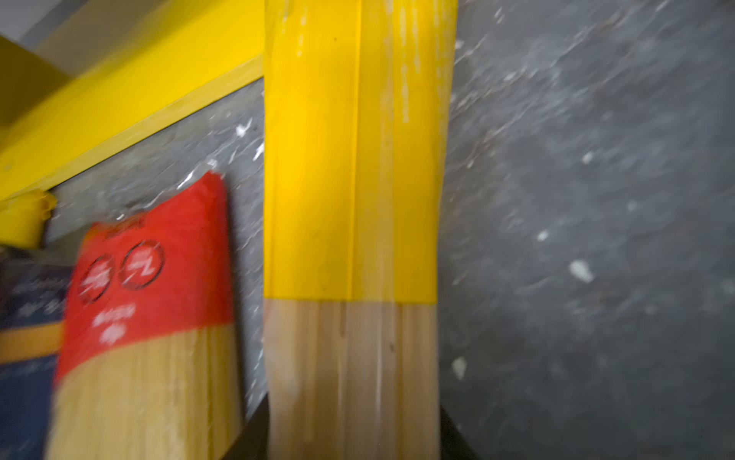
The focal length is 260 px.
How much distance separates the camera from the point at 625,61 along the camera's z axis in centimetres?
9.5

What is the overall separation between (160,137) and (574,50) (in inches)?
9.91

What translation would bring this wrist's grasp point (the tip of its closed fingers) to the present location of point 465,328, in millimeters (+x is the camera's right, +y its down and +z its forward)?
(43, -16, 0)

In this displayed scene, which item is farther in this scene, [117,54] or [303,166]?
[117,54]

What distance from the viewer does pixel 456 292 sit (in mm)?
98

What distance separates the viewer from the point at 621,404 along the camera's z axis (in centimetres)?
7.6

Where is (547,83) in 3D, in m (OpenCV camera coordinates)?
(0.078, -0.055, 0.103)

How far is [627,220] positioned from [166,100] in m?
0.253

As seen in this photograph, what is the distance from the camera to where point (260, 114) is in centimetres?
16.0

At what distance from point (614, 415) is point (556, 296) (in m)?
0.033

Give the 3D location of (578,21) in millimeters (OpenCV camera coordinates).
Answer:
(91, -79, 104)

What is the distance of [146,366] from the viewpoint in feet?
0.358

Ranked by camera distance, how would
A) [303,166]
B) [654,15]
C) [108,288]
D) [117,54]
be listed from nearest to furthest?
[303,166] → [654,15] → [108,288] → [117,54]

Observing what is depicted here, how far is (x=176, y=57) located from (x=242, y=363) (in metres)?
0.203

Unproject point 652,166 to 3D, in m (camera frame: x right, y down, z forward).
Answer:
(0.100, -0.020, 0.085)

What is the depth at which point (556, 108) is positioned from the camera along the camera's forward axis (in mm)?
100

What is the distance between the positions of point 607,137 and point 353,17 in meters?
0.096

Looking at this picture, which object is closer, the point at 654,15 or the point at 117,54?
the point at 654,15

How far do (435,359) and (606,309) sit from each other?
62 mm

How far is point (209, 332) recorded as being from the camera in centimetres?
11.7

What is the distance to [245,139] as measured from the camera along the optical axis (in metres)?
0.160

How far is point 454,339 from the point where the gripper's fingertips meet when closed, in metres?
0.041

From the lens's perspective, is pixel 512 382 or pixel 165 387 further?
pixel 165 387

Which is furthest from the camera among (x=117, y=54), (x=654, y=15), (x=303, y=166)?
(x=117, y=54)

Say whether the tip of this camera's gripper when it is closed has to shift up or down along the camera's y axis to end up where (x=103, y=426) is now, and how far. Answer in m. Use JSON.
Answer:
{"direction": "down", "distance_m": 0.025}

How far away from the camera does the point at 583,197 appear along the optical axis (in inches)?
3.55

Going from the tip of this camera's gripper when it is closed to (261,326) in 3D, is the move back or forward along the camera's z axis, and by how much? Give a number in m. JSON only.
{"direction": "forward", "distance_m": 0.033}
